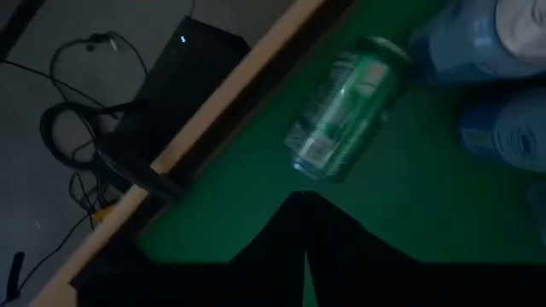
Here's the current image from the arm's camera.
farther object (the spot at x=233, y=106 | the spot at x=52, y=283)	the spot at x=52, y=283
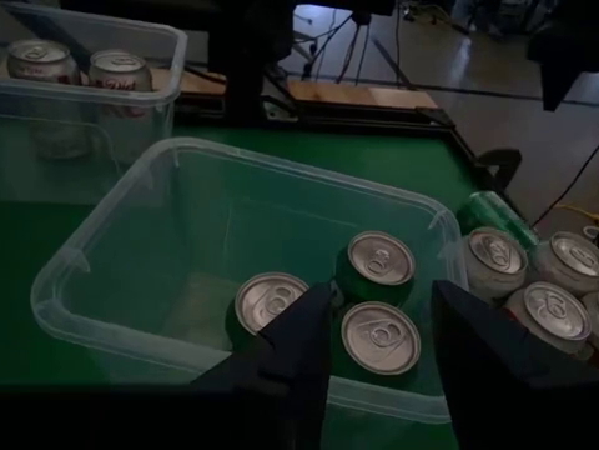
farther object (the spot at x=126, y=130 | the spot at x=58, y=40)	the spot at x=58, y=40
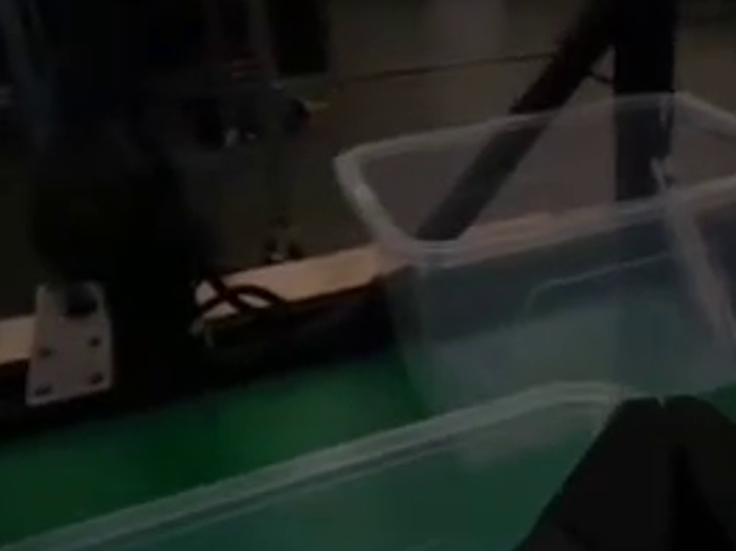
farther object (the spot at x=720, y=239 | the spot at x=460, y=482)	the spot at x=720, y=239
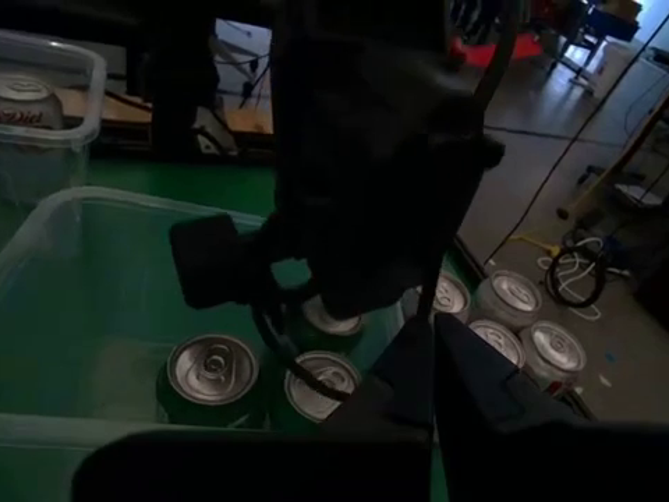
farther object (the spot at x=556, y=62 | the spot at x=510, y=375)	the spot at x=556, y=62
